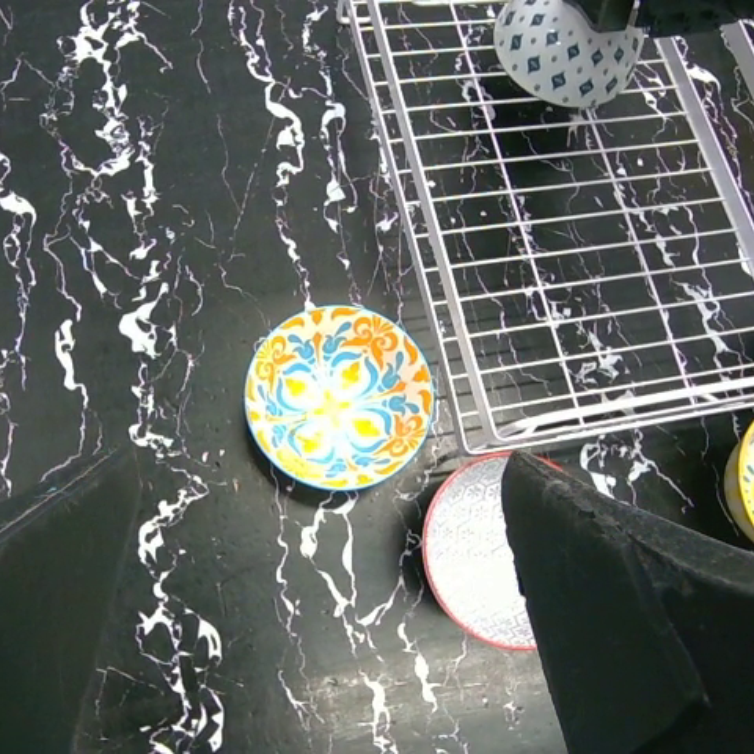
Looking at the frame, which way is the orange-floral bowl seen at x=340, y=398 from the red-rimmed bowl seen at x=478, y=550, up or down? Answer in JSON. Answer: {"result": "up"}
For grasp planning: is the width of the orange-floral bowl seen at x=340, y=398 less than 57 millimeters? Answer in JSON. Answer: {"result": false}
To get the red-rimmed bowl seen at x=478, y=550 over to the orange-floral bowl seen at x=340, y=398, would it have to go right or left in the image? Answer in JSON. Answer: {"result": "left"}
